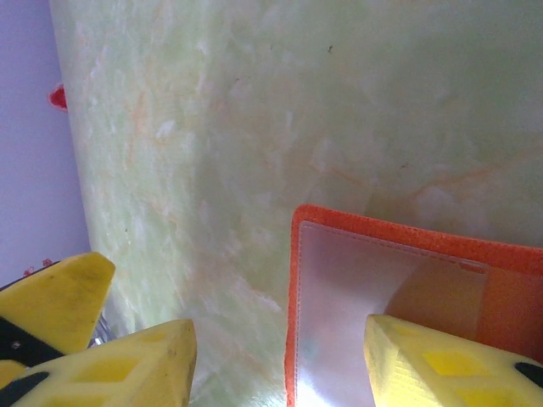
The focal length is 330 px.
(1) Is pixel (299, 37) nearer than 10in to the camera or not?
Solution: yes
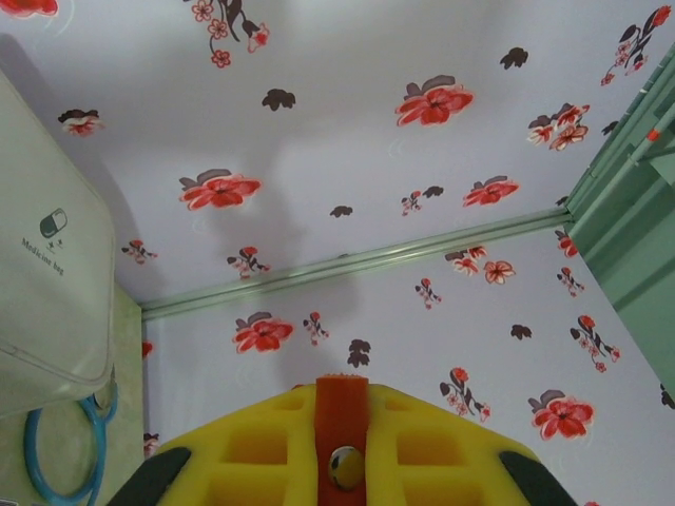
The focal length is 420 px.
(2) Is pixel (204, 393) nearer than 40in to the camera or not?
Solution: yes
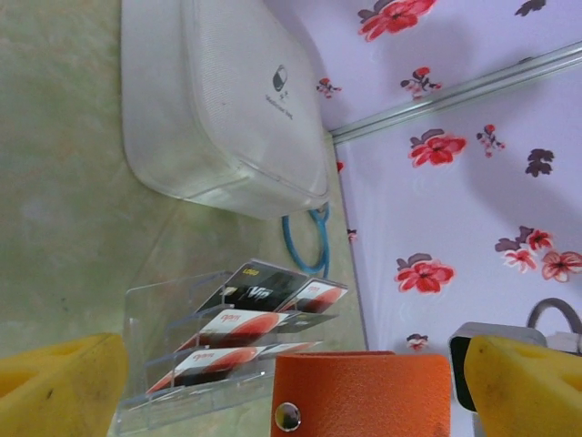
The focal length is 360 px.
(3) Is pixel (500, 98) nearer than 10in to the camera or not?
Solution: no
